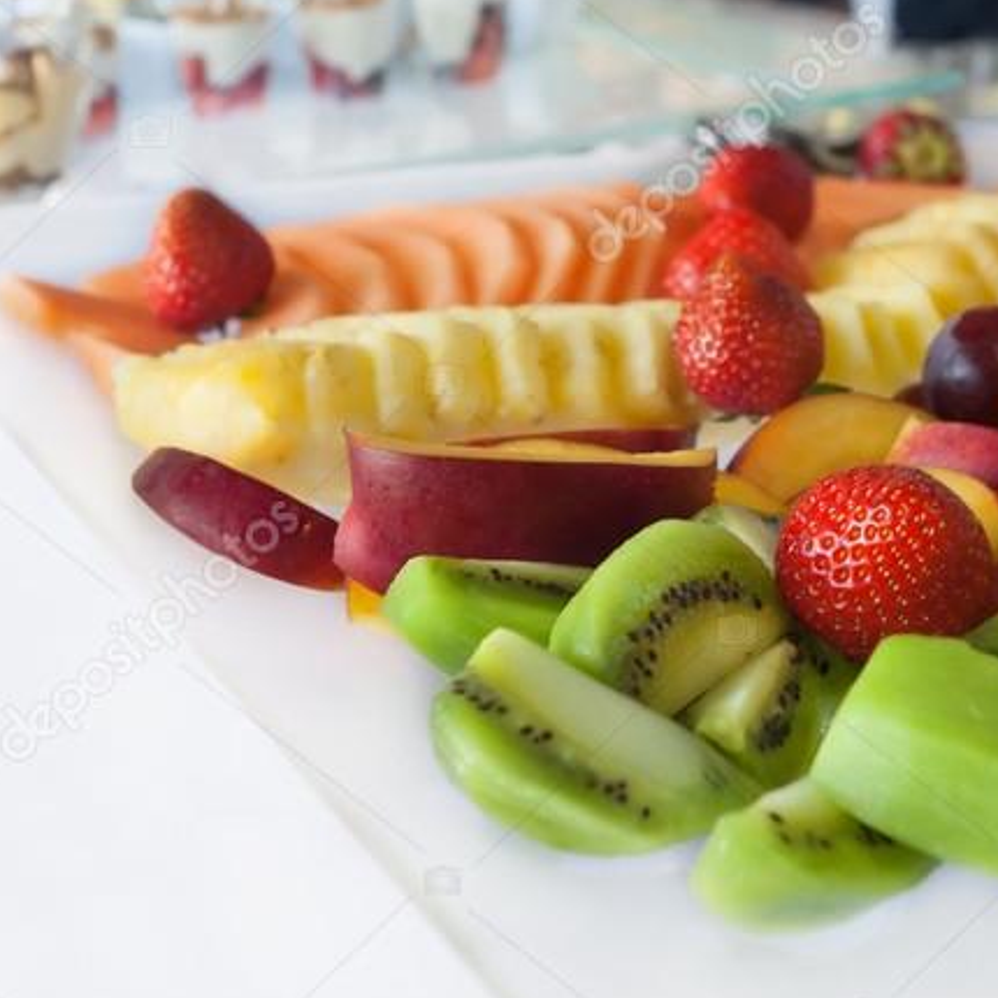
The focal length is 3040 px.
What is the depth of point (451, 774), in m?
0.48
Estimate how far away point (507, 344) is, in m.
0.61
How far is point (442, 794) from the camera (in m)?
0.47
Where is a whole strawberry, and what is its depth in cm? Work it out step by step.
Position in the image: (883, 558)
Edges: (776, 546), (996, 572)
Span in pixels = sqrt((996 - 776)^2 + (572 - 546)^2) = 222 px
Physical span ≈ 3.7 cm
Distance from the camera = focal length * physical span / span in pixels = 3040 * 3.7 / 222 = 50.7 cm
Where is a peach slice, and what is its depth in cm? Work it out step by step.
Position in the image: (504, 500)
Edges: (340, 523), (709, 486)
Span in pixels = sqrt((709 - 340)^2 + (523 - 486)^2) = 371 px
Physical span ≈ 6.5 cm
Distance from the camera = focal length * physical span / span in pixels = 3040 * 6.5 / 371 = 53.3 cm
